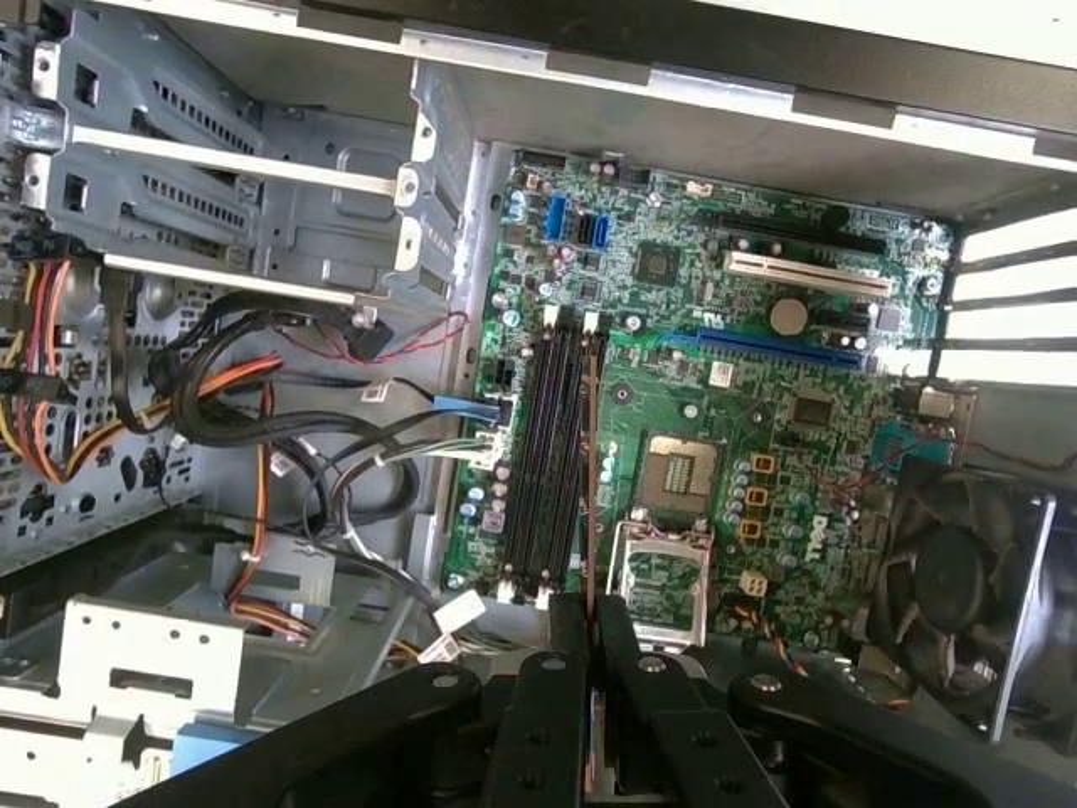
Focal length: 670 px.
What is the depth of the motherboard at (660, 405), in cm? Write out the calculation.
True size ≈ 24.4 cm
Edges: (479, 376), (945, 452)
Apparent size = √((945 - 479)² + (452 - 376)²) = 472 px
Distance = focal length × true size / apparent size = 670 × 24.4 / 472 = 34.6 cm
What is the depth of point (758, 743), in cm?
10.3
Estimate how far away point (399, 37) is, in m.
0.199
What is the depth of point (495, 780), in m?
0.077
